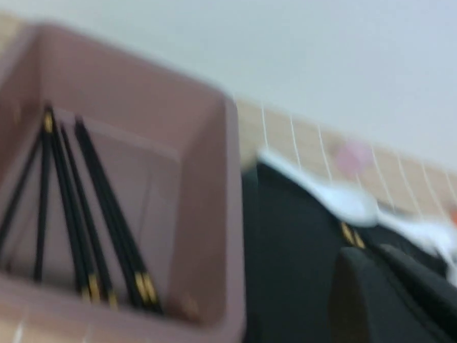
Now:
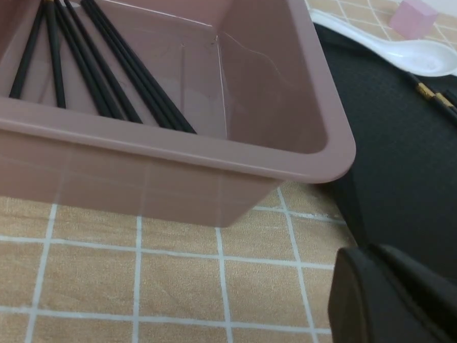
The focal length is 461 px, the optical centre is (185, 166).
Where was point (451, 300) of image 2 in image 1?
on the gripper
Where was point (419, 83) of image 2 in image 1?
[343, 226]
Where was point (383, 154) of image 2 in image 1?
[295, 293]
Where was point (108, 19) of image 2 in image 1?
[93, 148]
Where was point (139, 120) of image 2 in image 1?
[101, 250]
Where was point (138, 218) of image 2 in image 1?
[84, 340]
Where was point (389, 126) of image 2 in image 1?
[307, 266]
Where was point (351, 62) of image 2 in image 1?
[289, 200]
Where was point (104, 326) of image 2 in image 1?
out of view
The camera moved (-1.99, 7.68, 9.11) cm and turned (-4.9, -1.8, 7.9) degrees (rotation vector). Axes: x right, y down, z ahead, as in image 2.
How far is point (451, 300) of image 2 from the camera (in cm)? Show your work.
Same point in image 1: it moves with the camera, so can't triangulate
Depth by eye ≈ 8.8 cm
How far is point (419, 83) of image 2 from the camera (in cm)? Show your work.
Same point in image 1: (343, 226)
Lens distortion: small
Without the rotation = (343, 226) rotated by (4.9, 1.8, -7.9) degrees = (363, 163)
Disparity in y = 163 - 83 = 80 px
Pixels from centre = 163 - 166 = -3 px
Depth = (focal length * move down - pixels from centre * move ahead) / disparity = (461 * 7.68 - (-3) * 9.11) / 80 = (3540.48 - (-27.33)) / 80 = 3567.81 / 80 = 44.6 cm
